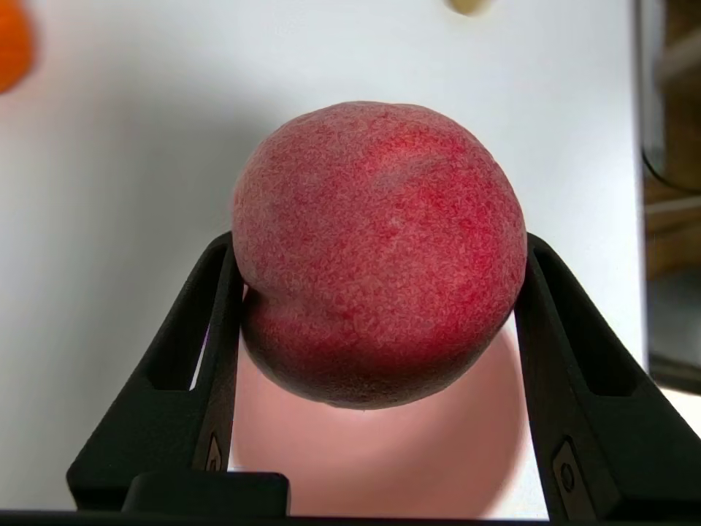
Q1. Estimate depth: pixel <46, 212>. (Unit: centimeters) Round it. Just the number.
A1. 28

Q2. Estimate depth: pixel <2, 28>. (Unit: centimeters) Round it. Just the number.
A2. 24

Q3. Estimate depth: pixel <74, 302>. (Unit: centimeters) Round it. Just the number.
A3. 27

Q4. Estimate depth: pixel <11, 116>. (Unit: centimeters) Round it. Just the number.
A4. 28

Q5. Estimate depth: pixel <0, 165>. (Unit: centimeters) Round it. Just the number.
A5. 27

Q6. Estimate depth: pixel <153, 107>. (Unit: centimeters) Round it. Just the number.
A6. 29

